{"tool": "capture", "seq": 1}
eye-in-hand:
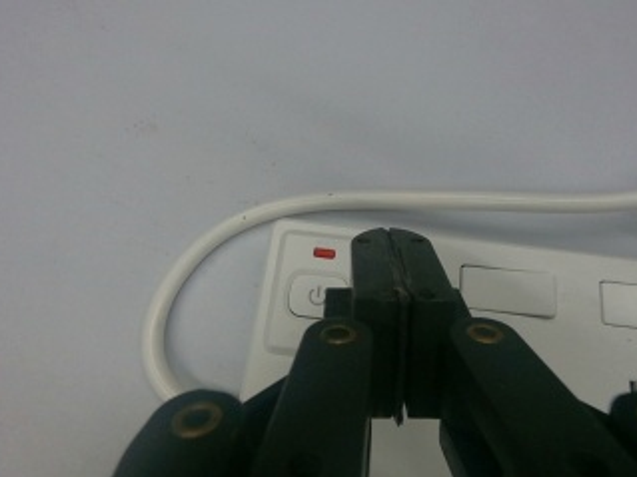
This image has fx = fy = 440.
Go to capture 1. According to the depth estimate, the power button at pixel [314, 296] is 13 cm from the camera.
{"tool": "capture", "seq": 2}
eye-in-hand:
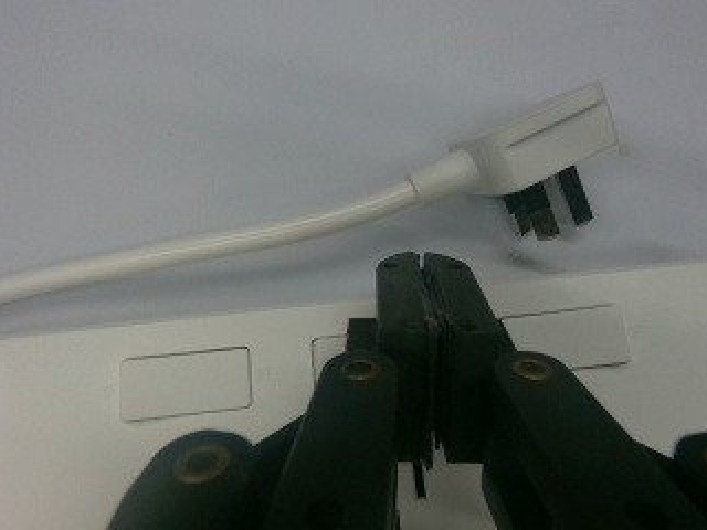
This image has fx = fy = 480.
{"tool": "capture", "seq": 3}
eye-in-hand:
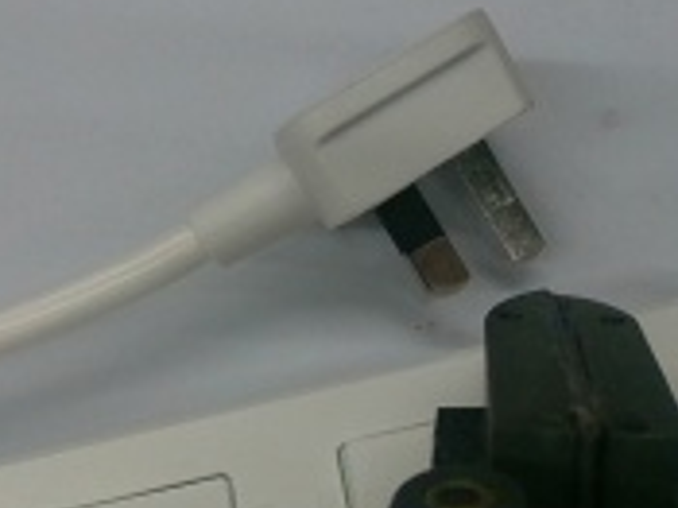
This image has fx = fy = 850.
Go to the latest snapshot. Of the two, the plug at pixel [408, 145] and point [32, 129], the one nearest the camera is the plug at pixel [408, 145].
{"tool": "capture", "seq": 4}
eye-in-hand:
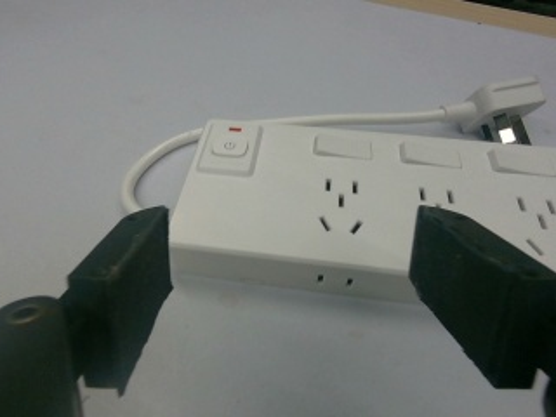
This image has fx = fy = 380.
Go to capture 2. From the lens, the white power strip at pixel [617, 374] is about 11 cm away.
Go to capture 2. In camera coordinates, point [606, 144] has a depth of 11 cm.
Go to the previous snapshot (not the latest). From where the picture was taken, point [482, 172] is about 13 cm away.
